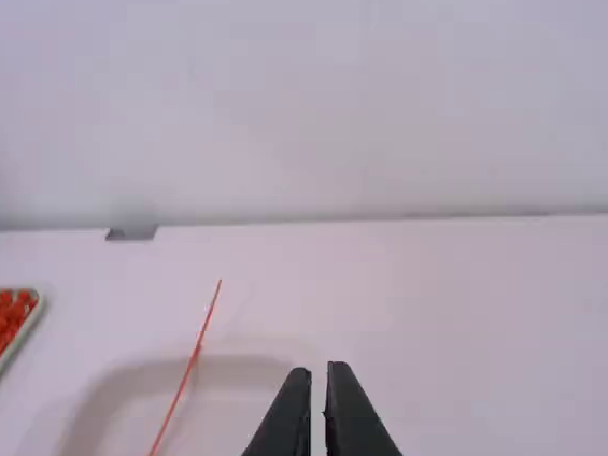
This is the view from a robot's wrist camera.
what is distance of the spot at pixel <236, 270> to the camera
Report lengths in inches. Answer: Approximately 20.2 in.
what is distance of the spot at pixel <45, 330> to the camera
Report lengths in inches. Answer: Approximately 17.5 in.
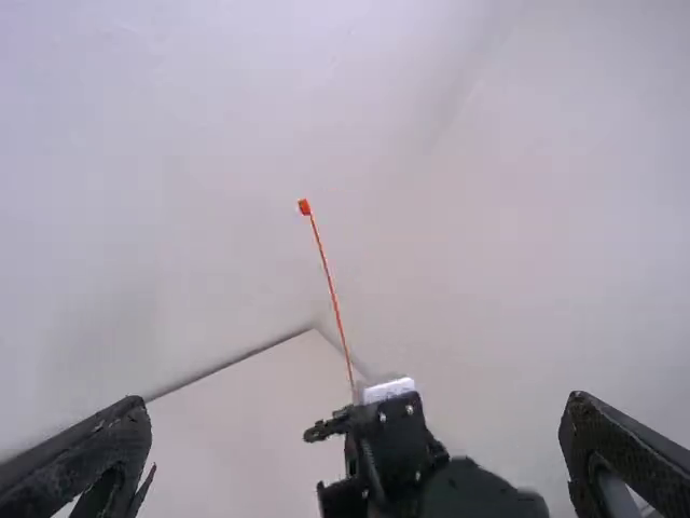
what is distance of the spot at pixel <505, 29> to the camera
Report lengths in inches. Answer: Approximately 32.9 in.
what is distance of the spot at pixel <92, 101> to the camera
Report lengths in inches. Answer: Approximately 13.1 in.
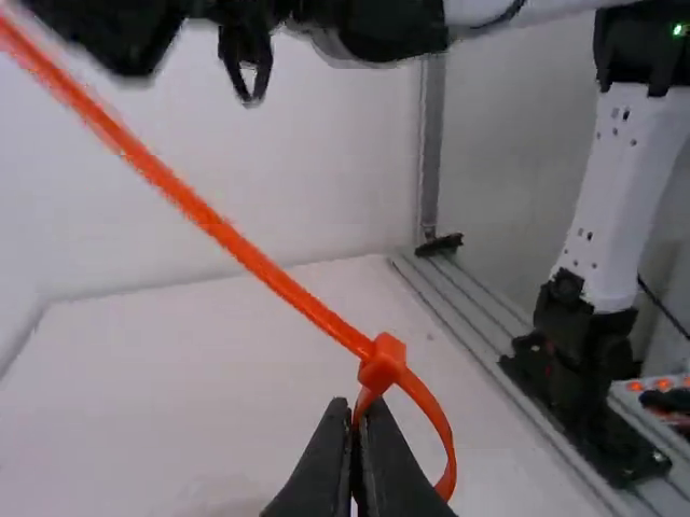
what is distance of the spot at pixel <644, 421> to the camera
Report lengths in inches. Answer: Approximately 18.7 in.
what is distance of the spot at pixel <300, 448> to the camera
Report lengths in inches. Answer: Approximately 19.2 in.
